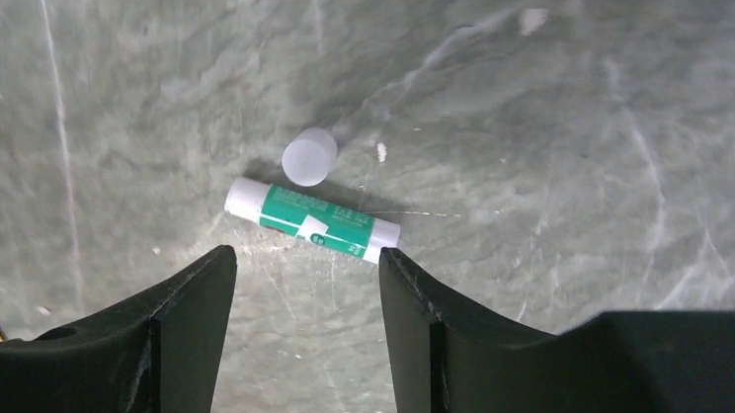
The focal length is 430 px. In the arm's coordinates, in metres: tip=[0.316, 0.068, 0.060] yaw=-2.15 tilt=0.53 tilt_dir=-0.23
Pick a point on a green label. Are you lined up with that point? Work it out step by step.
Green label: pixel (296, 213)
Going straight down, the gripper lands at: (328, 213)
Gap right in the image ≈ -0.013 m
Gap up in the image ≈ 0.000 m
Image right, in the arm's axes = (cos(yaw), sin(yaw)) = (cos(-2.15), sin(-2.15)) = (-0.547, -0.837)
Image up, in the arm's axes = (-sin(yaw), cos(yaw)) = (0.837, -0.547)
Move = gap right × image right + gap up × image up = -0.013 × (-0.547, -0.837) + 0.000 × (0.837, -0.547) = (0.007, 0.011) m
New position = tip + move = (0.316, 0.068) + (0.007, 0.011) = (0.323, 0.079) m
Length of the move = √(0.007² + 0.011²) = 0.013 m
Lined up (within 0.02 m)? 0.013 < 0.02, so yes
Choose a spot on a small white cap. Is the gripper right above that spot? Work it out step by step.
Small white cap: pixel (247, 191)
Going straight down, the gripper lands at: (328, 213)
Gap right in the image ≈ -0.036 m
Gap up in the image ≈ 0.006 m
Image right, in the arm's axes = (cos(yaw), sin(yaw)) = (cos(-2.15), sin(-2.15)) = (-0.547, -0.837)
Image up, in the arm's axes = (-sin(yaw), cos(yaw)) = (0.837, -0.547)
Move = gap right × image right + gap up × image up = -0.036 × (-0.547, -0.837) + 0.006 × (0.837, -0.547) = (0.025, 0.027) m
New position = tip + move = (0.316, 0.068) + (0.025, 0.027) = (0.341, 0.095) m
Length of the move = √(0.025² + 0.027²) = 0.037 m
Lined up (within 0.02 m)? 0.037 ≥ 0.02, so no
